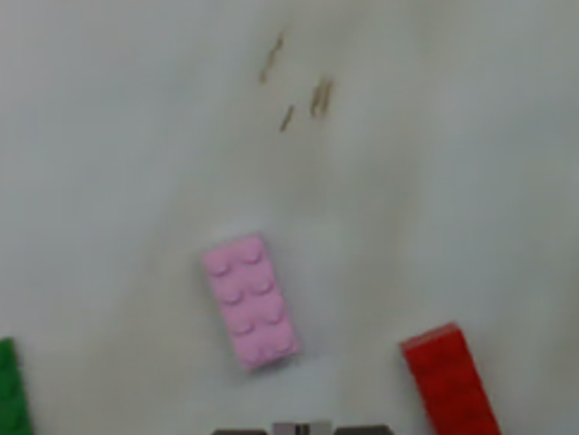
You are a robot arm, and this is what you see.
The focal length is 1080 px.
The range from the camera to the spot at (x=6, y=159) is 279 mm.
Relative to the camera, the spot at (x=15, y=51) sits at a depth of 277 mm.
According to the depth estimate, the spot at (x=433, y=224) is 291 mm from the camera.
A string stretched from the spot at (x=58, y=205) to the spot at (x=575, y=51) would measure 144 mm.
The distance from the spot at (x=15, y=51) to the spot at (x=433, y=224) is 118 mm.
